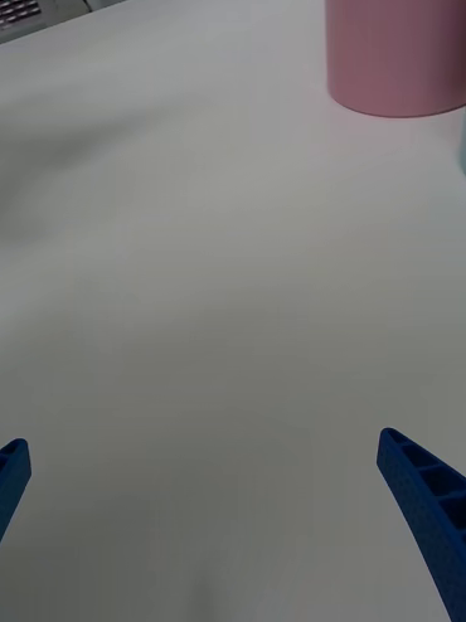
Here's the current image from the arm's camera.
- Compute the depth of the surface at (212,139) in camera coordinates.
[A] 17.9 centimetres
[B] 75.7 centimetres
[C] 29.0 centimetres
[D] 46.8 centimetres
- D
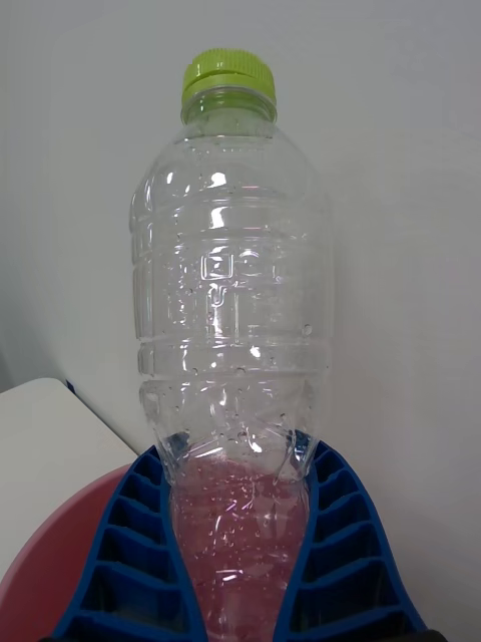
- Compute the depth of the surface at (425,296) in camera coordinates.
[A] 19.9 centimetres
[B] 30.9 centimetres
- A
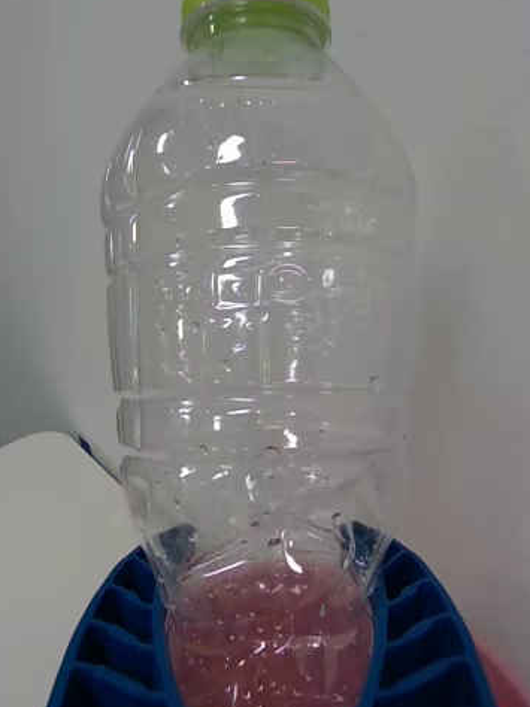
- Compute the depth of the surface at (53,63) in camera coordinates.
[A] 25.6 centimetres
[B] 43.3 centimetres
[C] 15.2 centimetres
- B
